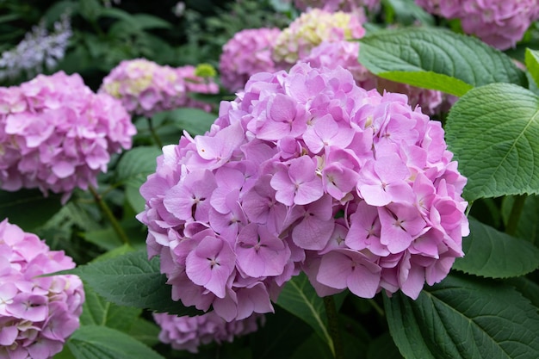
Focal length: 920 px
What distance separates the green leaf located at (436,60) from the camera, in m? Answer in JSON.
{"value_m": 0.643}
